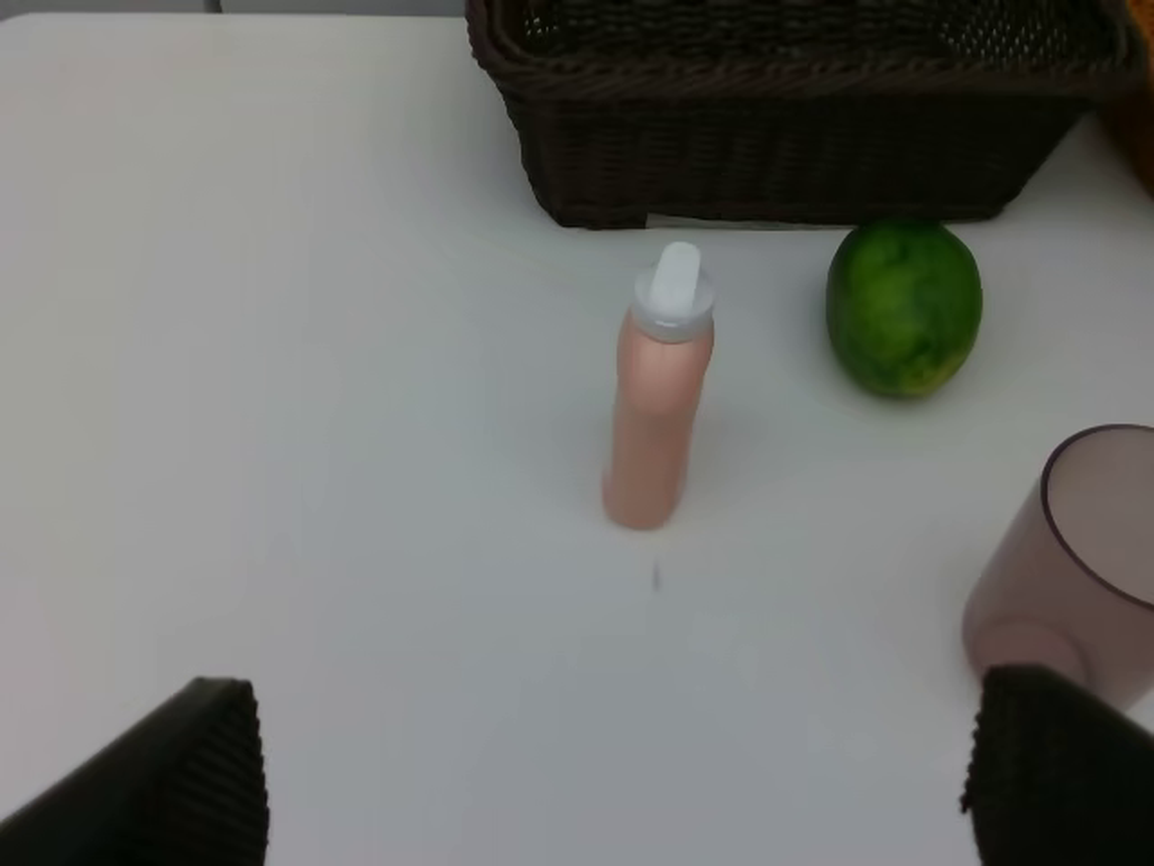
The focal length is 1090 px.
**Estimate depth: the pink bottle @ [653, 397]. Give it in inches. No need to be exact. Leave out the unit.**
14

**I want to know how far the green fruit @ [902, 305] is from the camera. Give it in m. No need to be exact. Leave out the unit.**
0.44

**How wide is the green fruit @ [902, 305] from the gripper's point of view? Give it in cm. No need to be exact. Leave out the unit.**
6

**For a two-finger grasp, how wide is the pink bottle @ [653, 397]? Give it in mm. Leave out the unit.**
29

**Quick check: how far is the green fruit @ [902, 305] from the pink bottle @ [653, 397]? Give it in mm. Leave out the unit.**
135

